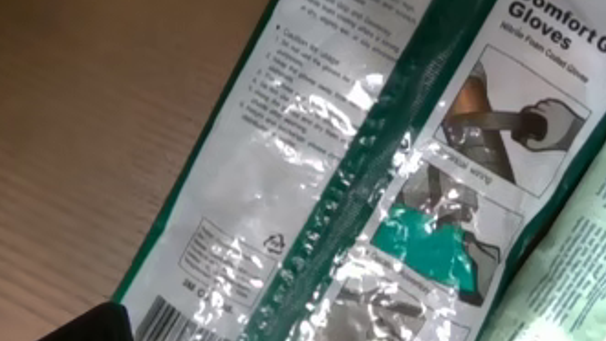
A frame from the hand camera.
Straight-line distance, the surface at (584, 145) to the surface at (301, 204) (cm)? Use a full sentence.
The surface at (584, 145) and the surface at (301, 204) sit about 10.8 cm from each other.
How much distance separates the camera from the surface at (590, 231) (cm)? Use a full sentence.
The depth of the surface at (590, 231) is 20.8 cm.
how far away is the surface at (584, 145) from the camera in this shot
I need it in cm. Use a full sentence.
The camera sees the surface at (584, 145) at a depth of 20.8 cm.
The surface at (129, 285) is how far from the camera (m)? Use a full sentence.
In camera coordinates, the surface at (129, 285) has a depth of 0.253 m.
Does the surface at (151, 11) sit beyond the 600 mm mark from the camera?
no
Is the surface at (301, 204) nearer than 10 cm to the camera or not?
no
